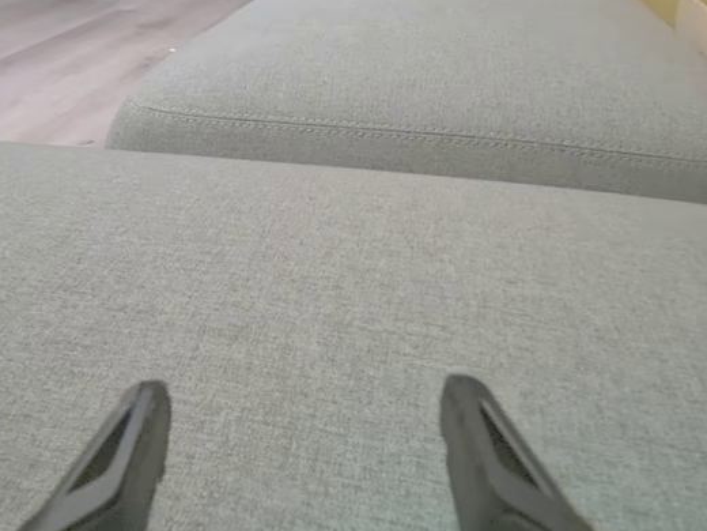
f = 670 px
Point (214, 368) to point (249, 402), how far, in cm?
About 1.7cm
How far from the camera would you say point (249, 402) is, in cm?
About 16.6cm
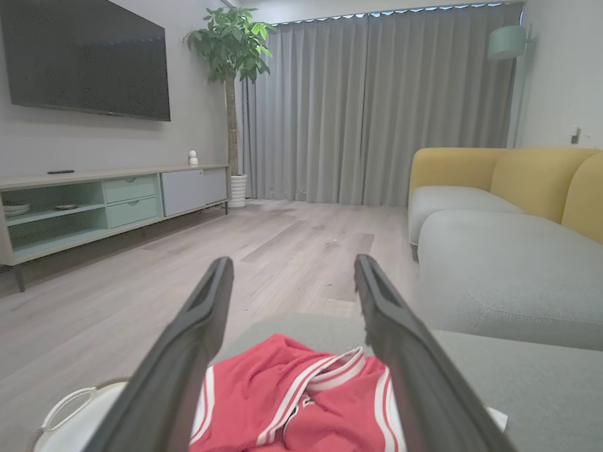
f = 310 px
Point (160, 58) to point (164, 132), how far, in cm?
About 59.4cm
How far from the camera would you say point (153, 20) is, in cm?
About 251.7cm
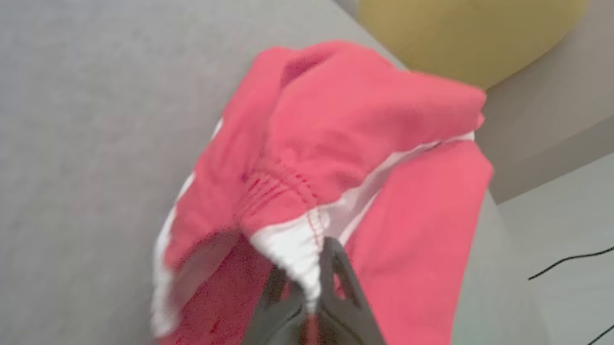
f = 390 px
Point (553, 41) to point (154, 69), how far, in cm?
About 87.3cm
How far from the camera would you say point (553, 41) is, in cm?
About 79.7cm
